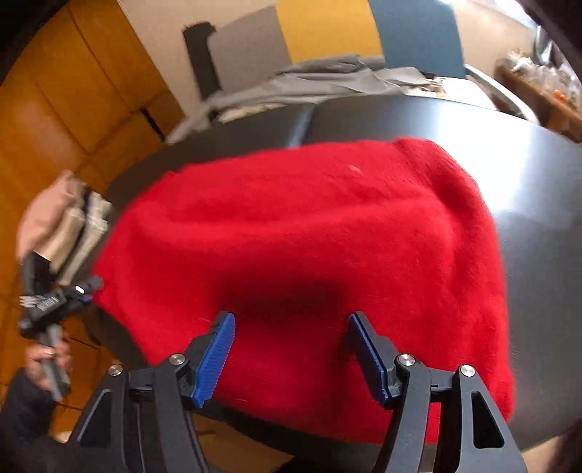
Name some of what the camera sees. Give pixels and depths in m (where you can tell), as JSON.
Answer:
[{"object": "dark table", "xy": [538, 203]}, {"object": "red sweater", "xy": [309, 232], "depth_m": 0.141}]

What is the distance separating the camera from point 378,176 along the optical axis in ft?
0.526

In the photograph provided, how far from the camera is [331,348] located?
12.3cm

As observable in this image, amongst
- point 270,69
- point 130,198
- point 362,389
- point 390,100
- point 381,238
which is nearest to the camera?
point 362,389

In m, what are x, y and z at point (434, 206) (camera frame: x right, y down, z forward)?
(0.103, -0.035, 0.133)

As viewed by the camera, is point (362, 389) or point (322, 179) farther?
point (322, 179)

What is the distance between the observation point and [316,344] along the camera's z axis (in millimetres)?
127

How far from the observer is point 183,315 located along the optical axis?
0.532ft

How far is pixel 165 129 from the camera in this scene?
1.070 metres

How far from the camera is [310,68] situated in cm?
62.7

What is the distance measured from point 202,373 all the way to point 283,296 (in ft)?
0.256

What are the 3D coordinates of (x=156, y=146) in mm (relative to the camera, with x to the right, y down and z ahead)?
(-789, -642, 1032)

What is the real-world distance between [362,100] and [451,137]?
0.661 feet

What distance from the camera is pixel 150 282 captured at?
0.185 metres

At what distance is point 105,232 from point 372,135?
2.016ft

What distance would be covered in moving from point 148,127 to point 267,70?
766 mm

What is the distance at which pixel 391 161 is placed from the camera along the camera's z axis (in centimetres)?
16.8
